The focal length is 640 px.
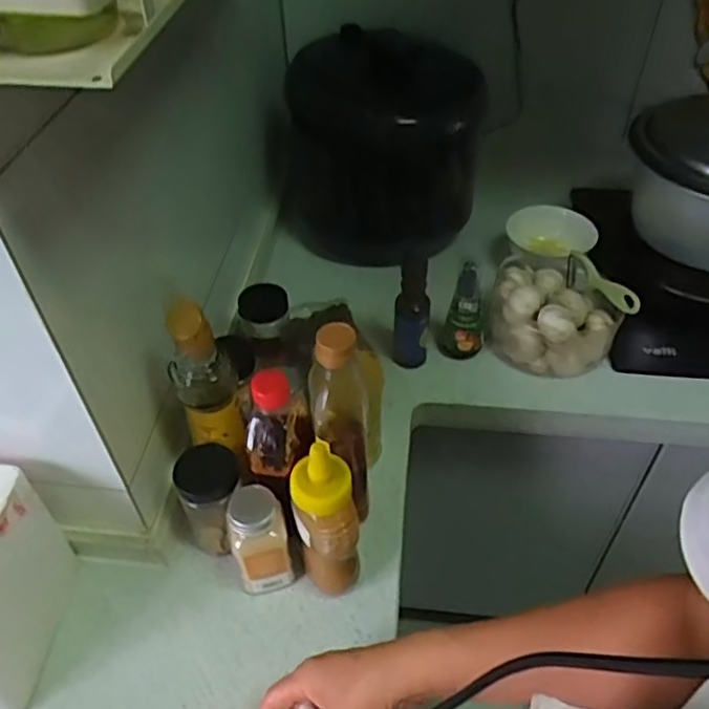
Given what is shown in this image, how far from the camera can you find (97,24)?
1.069 feet

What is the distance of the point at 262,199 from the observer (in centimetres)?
97.6

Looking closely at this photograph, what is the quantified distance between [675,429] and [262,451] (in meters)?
0.512

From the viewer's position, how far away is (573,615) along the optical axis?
0.423 meters

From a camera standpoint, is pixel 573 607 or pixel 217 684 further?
pixel 217 684

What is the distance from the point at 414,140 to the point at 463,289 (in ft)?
0.720

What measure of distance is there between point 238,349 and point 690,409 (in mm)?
536

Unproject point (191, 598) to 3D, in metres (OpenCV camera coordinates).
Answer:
(-0.156, 0.233, 0.612)

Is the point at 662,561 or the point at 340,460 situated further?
the point at 662,561

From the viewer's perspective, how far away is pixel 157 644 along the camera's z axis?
22.82 inches

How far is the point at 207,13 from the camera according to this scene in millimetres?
813

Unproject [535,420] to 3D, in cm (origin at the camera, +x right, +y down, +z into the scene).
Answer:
(22.2, 8.1, 78.5)

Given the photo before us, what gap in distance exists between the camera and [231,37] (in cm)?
84.1

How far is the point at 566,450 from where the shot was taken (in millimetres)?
828

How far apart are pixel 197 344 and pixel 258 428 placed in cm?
9.0

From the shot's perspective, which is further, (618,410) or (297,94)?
(297,94)

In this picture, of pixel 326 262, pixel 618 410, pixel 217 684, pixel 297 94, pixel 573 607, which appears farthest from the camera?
pixel 326 262

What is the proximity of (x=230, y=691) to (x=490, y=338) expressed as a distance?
1.700 feet

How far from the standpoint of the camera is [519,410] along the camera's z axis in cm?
77.8

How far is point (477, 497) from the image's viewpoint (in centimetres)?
95.6

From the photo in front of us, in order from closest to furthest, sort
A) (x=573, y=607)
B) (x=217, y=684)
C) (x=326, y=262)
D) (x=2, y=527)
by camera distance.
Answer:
(x=573, y=607) → (x=2, y=527) → (x=217, y=684) → (x=326, y=262)

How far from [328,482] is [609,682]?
0.794 feet

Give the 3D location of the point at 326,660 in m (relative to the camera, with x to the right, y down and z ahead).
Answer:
(-0.021, 0.228, 0.477)
